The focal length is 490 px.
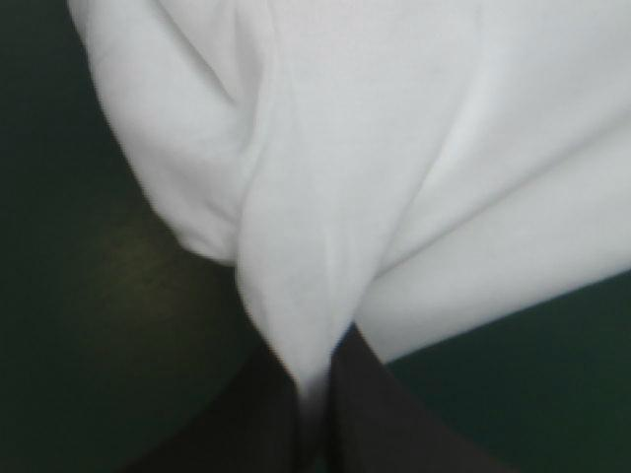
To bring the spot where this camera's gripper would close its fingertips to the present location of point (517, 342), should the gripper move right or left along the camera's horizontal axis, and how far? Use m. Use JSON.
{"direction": "right", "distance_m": 0.079}

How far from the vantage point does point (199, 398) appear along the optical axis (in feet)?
0.651

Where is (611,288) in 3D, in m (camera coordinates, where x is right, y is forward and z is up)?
(0.115, 0.189, -0.029)

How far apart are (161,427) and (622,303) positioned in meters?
0.189

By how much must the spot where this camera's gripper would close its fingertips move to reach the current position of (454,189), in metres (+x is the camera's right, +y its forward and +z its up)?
(0.045, 0.038, 0.039)

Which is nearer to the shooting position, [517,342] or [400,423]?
[400,423]

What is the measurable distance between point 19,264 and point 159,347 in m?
0.062

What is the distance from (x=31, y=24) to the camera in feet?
0.562

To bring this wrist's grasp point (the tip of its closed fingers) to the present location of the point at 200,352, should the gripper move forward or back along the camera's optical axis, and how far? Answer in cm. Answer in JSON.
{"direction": "forward", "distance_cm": 7.6}

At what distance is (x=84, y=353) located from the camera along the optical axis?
0.642ft

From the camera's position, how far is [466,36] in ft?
0.514

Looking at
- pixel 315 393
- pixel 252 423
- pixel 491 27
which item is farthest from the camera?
pixel 491 27

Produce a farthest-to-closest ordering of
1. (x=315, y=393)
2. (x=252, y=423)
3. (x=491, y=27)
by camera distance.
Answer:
1. (x=491, y=27)
2. (x=315, y=393)
3. (x=252, y=423)

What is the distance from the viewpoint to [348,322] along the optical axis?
0.104m

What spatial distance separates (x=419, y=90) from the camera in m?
0.154

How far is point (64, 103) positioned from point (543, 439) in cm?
22.6

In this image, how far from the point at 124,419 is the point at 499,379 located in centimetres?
15.2

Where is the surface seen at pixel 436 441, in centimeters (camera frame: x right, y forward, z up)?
(1.7, 6.5, -3.0)

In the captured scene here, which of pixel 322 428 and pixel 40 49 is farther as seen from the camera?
pixel 40 49

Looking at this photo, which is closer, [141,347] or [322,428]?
[322,428]

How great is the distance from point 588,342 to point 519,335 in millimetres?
27

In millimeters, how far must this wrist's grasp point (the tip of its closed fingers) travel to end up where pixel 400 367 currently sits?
86

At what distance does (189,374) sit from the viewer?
0.648 ft

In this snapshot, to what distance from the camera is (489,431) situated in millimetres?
199

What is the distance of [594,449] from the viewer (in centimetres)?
20.1

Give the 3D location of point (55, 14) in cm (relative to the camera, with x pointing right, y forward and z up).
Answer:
(-8.9, 17.1, 6.9)
